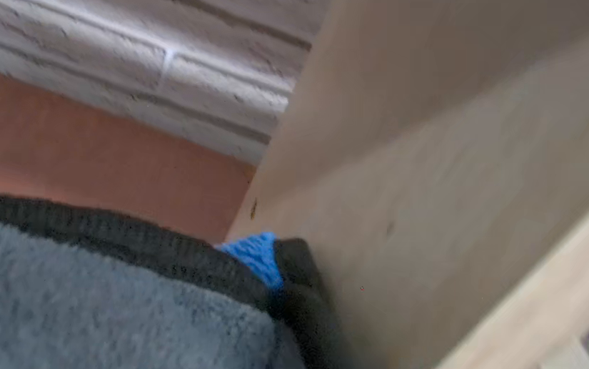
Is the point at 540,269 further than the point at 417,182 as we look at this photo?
No

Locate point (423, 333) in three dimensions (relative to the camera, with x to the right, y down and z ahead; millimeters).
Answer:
(19, 22, 81)

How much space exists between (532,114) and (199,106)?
0.416 meters

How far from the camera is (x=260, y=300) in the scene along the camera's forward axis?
8.2 cm

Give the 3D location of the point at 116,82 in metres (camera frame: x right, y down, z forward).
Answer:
(-0.174, -0.092, 0.447)

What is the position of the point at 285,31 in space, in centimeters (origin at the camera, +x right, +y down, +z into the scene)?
(-1.3, -12.3, 44.0)

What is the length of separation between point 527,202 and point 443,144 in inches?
0.91

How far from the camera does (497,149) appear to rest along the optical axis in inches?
2.95

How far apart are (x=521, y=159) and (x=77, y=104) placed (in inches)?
16.86

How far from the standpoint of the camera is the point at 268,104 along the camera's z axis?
467 mm

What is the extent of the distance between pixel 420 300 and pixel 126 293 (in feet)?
0.156

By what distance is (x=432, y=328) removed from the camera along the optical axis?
0.260 feet

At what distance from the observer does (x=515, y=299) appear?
0.068m

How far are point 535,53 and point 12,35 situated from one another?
1.542ft

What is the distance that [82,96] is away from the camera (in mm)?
451

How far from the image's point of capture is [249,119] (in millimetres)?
472

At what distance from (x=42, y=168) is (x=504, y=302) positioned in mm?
347

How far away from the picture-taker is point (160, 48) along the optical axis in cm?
43.6

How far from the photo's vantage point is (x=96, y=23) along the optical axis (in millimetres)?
421
